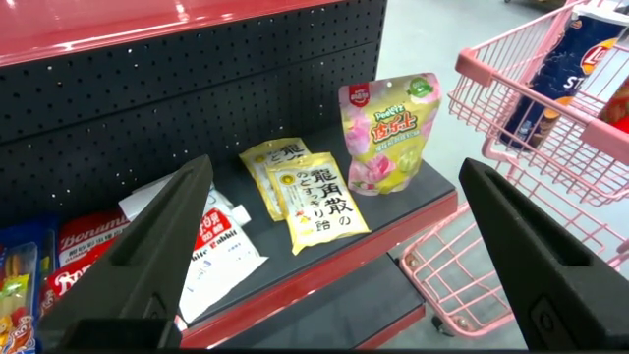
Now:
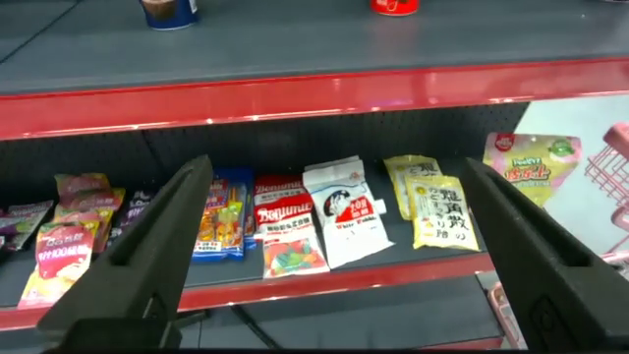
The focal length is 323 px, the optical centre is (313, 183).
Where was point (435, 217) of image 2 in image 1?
[311, 207]
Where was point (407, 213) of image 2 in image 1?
[278, 212]
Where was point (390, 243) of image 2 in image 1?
[262, 259]
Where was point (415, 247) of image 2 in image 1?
[295, 253]
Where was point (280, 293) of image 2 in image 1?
out of view
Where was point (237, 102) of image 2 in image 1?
out of view
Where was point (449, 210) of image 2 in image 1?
[325, 194]
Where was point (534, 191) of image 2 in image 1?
[407, 144]
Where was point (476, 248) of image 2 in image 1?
[365, 229]
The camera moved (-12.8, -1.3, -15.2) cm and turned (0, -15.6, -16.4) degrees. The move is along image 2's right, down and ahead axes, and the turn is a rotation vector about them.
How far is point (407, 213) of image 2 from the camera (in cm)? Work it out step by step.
Match in image 1: (278, 212)
Lens distortion: small
With the camera's turn undone = (278, 212) rotated by (0, 15.6, 16.4) degrees = (358, 214)
Parallax in x = 358 - 407 = -49 px
Pixels from centre = 358 - 313 = 45 px
Depth = (focal length × move right - pixels from centre × move ahead) / parallax = (323 × (-12.8) - 45 × (-15.2)) / (-49) = (-4134.4 - (-684)) / (-49) = -3450.4 / (-49) = 70.4 cm
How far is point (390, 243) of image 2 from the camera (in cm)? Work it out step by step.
Match in image 1: (262, 259)
Lens distortion: small
With the camera's turn undone = (262, 259) rotated by (0, 15.6, 16.4) degrees = (330, 253)
Parallax in x = 330 - 390 = -60 px
Pixels from centre = 330 - 313 = 17 px
Depth = (focal length × move right - pixels from centre × move ahead) / parallax = (323 × (-12.8) - 17 × (-15.2)) / (-60) = (-4134.4 - (-258.4)) / (-60) = -3876 / (-60) = 64.6 cm
